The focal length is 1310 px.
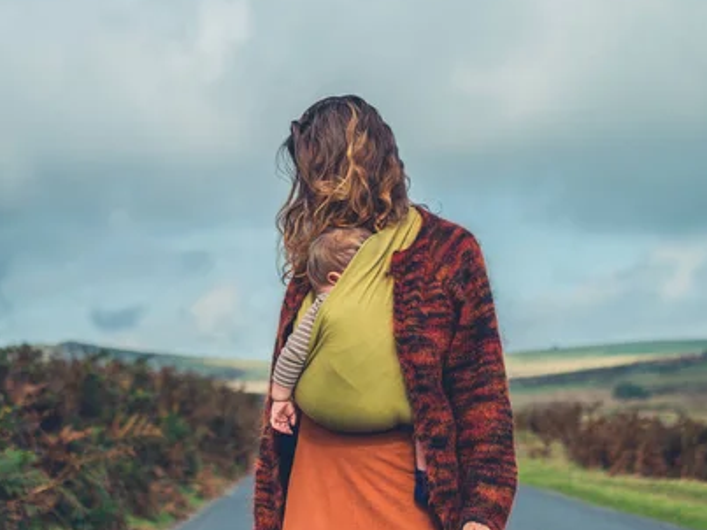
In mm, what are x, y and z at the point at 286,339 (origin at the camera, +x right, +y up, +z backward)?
(-192, -215, -3771)

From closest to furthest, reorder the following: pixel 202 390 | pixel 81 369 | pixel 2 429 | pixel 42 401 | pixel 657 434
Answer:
pixel 2 429 < pixel 42 401 < pixel 81 369 < pixel 202 390 < pixel 657 434

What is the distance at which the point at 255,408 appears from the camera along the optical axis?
1630 inches

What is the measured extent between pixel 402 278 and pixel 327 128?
0.48 meters

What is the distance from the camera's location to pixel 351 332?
11.5 ft

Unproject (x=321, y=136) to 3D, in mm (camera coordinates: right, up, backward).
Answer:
(-89, 365, -3703)

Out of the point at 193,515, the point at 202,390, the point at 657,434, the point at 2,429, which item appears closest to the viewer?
the point at 2,429

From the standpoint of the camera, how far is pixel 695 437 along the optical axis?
115 feet

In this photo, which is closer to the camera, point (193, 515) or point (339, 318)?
point (339, 318)

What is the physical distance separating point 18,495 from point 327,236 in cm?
657

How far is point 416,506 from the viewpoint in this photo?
359cm

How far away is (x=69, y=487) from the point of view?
42.7 ft

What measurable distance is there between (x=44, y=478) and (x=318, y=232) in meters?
6.78

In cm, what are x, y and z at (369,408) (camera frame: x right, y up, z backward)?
(4, -38, -350)

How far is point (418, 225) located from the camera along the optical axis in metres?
3.71

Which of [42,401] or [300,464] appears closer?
[300,464]

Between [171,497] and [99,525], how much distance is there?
5.13 metres

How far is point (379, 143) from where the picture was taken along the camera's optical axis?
3699 mm

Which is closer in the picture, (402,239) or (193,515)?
(402,239)

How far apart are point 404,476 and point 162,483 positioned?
16.0m

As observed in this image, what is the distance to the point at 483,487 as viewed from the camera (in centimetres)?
354

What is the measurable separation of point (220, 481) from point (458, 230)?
963 inches

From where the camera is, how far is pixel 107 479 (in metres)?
13.9
